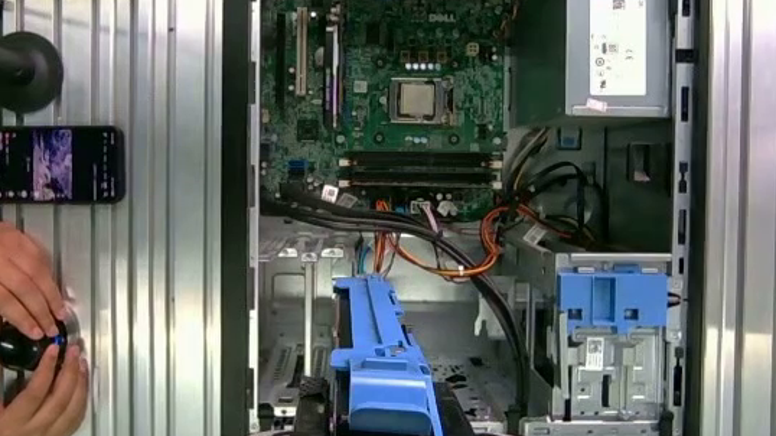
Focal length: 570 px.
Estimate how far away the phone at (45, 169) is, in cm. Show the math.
Physical size: about 7.6 cm
Edge pixels: (45, 127), (45, 202)
Apparent size = 202 - 127 = 75 px
Depth = focal length * physical size / apparent size = 570 * 7.6 / 75 = 57.8 cm
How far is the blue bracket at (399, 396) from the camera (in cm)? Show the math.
Physical size: about 1.9 cm
Edge pixels: (349, 403), (433, 393)
Apparent size = sqrt((433 - 349)^2 + (403 - 393)^2) = 85 px
Depth = focal length * physical size / apparent size = 570 * 1.9 / 85 = 12.7 cm
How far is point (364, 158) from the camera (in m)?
0.565
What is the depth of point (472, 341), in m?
0.592
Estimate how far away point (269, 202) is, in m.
0.547
